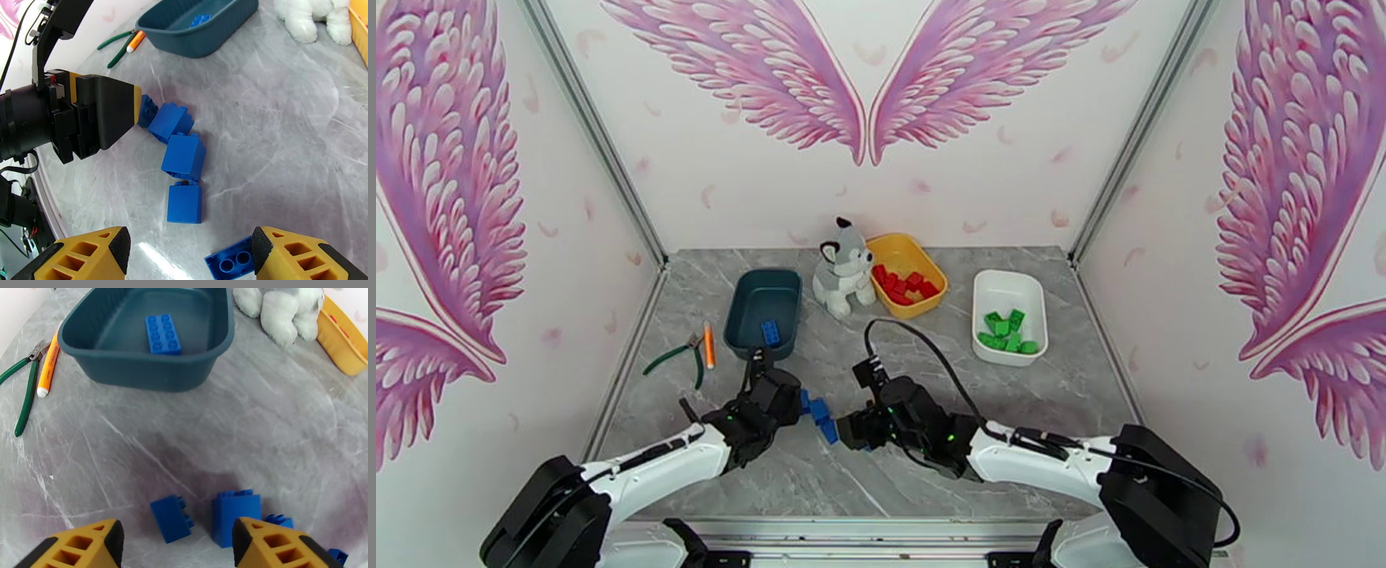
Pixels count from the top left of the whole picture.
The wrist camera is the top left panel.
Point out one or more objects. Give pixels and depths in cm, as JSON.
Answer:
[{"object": "blue brick", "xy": [184, 202], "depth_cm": 18.4}]

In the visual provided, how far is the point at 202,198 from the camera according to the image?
19.6 centimetres

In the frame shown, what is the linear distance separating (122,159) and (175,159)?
0.326 feet

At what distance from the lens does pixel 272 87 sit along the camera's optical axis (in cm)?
22.1

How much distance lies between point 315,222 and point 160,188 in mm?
175

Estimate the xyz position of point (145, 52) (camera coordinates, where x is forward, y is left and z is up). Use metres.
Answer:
(0.343, 0.085, 0.174)

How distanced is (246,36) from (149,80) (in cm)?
17.7

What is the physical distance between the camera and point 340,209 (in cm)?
13.8

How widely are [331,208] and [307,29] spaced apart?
0.812ft

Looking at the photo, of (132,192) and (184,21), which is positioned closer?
(132,192)

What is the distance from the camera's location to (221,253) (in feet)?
0.49

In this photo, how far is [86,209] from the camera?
238mm

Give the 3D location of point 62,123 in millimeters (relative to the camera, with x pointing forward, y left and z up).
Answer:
(115, 90, 13)

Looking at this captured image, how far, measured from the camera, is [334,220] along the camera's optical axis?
0.14m

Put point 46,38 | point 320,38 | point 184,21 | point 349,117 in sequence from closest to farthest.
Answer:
point 46,38, point 349,117, point 320,38, point 184,21

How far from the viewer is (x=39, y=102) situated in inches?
4.44

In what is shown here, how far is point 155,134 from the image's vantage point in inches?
8.47

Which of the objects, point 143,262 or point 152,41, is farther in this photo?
point 152,41
